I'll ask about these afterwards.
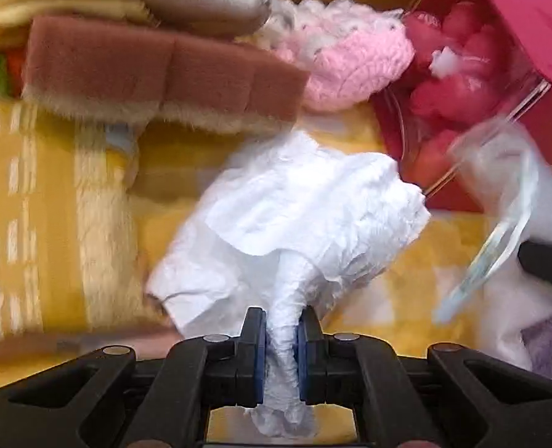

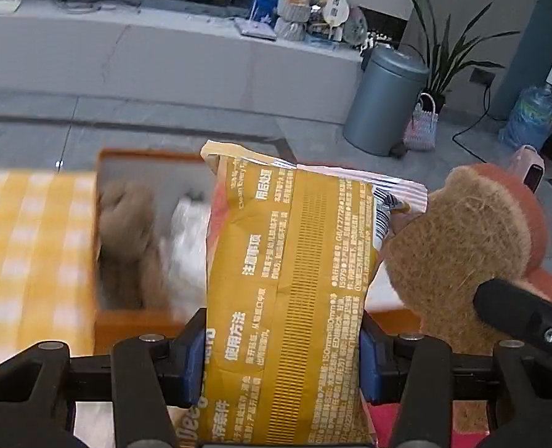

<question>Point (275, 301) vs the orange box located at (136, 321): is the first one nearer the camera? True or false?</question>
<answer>True.</answer>
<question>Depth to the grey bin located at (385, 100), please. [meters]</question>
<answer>Roughly 1.676 meters.</answer>
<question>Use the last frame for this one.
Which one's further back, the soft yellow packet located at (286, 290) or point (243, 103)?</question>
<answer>Point (243, 103).</answer>
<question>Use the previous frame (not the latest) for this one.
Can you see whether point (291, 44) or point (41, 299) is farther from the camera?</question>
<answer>Point (291, 44).</answer>
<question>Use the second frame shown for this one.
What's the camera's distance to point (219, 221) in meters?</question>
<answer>Roughly 0.148 meters.</answer>
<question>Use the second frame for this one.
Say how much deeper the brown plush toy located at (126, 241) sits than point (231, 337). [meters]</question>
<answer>Roughly 0.224 meters.</answer>
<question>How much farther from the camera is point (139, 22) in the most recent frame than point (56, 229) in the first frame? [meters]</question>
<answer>1.350 meters.</answer>
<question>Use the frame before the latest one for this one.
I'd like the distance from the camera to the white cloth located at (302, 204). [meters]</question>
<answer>Roughly 0.151 meters.</answer>
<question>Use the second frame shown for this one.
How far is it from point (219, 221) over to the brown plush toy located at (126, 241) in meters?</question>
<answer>Roughly 0.224 meters.</answer>
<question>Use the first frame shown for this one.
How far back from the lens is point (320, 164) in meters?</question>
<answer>Roughly 0.163 meters.</answer>
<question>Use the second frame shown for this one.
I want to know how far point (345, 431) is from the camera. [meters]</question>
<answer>Roughly 0.119 meters.</answer>
